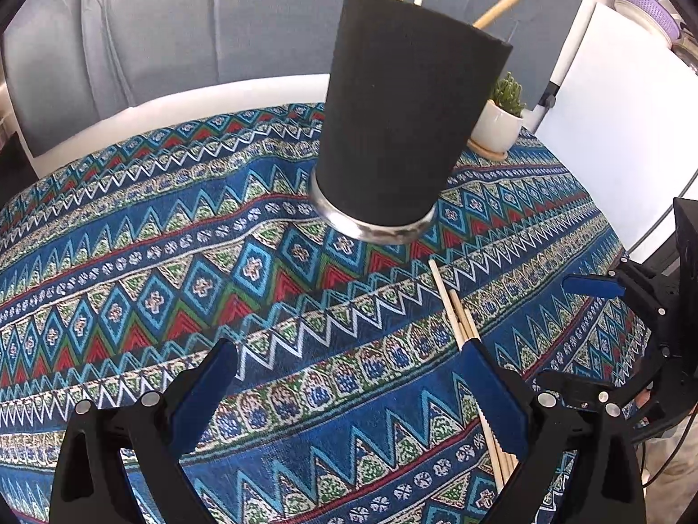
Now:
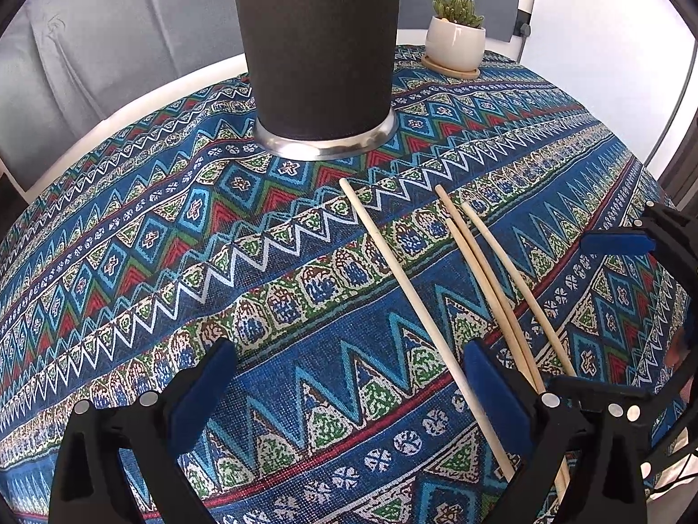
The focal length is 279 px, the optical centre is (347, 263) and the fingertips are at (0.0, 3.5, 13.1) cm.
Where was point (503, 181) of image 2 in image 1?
[512, 284]
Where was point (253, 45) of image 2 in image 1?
[349, 126]
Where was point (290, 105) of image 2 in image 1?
[361, 191]
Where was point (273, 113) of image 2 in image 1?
[341, 190]
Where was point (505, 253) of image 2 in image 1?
[503, 350]
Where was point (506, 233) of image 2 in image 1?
[506, 333]
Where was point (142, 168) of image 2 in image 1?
[184, 192]
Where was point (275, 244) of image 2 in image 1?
[336, 323]
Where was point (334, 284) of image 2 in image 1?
[384, 366]
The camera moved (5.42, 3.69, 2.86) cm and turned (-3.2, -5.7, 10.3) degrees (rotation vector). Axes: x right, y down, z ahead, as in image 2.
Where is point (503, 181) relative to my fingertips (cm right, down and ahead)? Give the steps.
Match in image 1: (512, 284)
Lens distortion: too large to triangulate
Depth by eye: about 17.3 cm
Right of the camera: about 11.4 cm
Down from the camera: about -6.0 cm
Offset = (right, down, depth) - fingertips = (11.4, -6.0, 17.3) - (0.0, 3.5, 13.1) = (11.4, -9.5, 4.2) cm
If I closed now, would that point be between the fingertips? no
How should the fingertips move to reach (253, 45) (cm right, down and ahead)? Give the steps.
Match in image 1: (349, 126)
Lens distortion: too large to triangulate
Depth by eye: about 12.3 cm
Right of the camera: about -5.7 cm
Down from the camera: about -13.2 cm
Offset = (right, down, depth) - fingertips = (-5.7, -13.2, 12.3) - (0.0, 3.5, 13.1) = (-5.7, -16.7, -0.8) cm
If I closed now, would that point be between the fingertips? no
